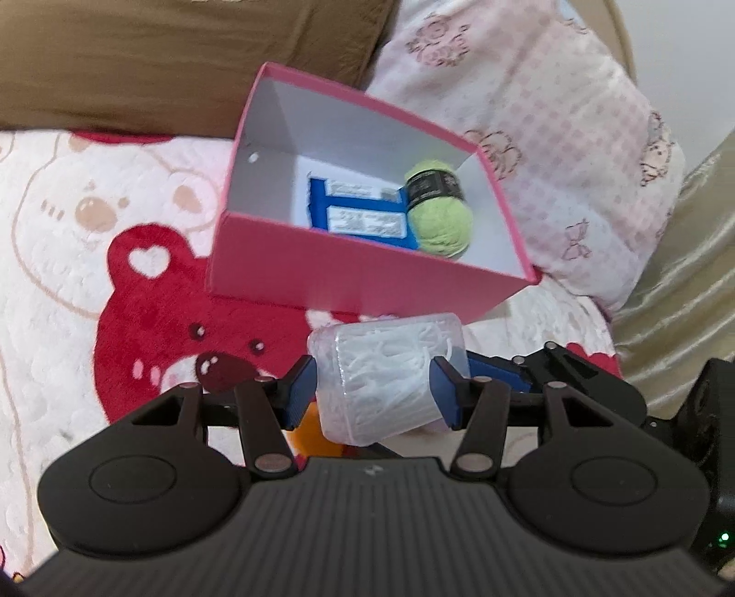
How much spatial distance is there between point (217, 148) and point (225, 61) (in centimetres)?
9.9

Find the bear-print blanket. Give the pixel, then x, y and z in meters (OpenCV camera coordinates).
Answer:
(91,256), at (-0.233, -0.023, 0.215)

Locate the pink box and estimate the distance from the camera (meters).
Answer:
(358, 280), 0.260 meters

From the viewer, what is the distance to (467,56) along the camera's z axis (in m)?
0.329

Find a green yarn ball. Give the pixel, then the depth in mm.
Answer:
(438, 211), 359 mm

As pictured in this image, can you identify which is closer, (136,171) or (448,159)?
(136,171)

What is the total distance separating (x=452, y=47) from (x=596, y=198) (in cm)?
32.1

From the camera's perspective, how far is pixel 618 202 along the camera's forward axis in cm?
44.9

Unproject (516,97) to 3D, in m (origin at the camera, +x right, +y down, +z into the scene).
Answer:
(0.186, -0.241, 0.368)

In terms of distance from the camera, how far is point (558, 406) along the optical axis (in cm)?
7.6

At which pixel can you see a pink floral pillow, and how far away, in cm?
(551, 137), 39.9 cm

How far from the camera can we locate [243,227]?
188 mm

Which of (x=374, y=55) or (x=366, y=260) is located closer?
(x=366, y=260)

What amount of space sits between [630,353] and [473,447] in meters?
0.987

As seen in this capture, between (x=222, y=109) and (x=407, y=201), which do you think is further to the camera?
(x=407, y=201)

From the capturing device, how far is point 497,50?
324 mm

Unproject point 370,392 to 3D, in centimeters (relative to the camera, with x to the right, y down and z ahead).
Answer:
(-0.1, 4.8, 14.8)

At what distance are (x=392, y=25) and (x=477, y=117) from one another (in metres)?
0.164

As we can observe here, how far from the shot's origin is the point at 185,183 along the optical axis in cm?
29.1

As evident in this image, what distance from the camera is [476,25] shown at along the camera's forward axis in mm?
303

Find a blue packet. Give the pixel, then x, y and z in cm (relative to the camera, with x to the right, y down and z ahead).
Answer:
(353, 211), at (-1.9, -7.5, 35.1)

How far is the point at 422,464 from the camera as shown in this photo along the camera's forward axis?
5.9cm
